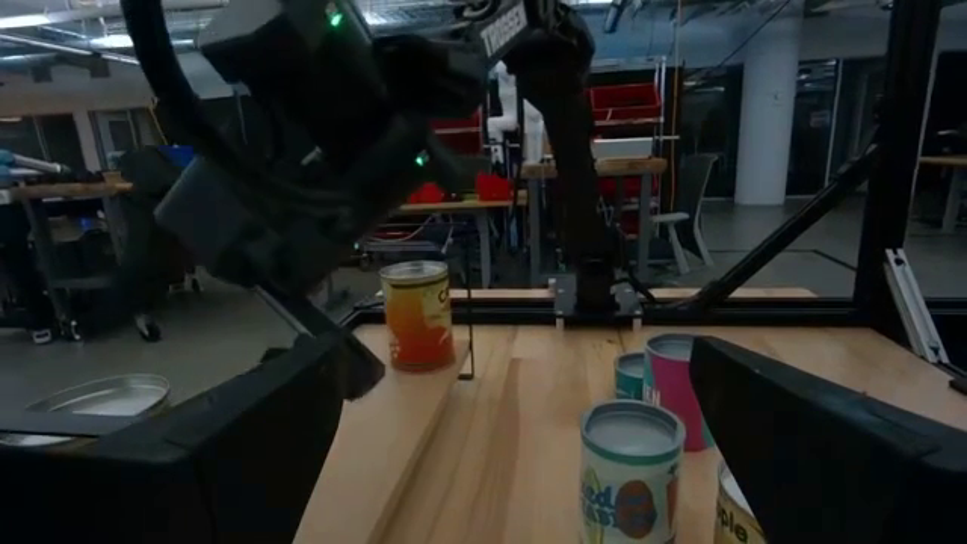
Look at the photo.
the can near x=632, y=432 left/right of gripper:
right
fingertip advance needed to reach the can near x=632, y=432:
16 centimeters
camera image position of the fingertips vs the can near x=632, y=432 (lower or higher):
higher
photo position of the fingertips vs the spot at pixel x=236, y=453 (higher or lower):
higher
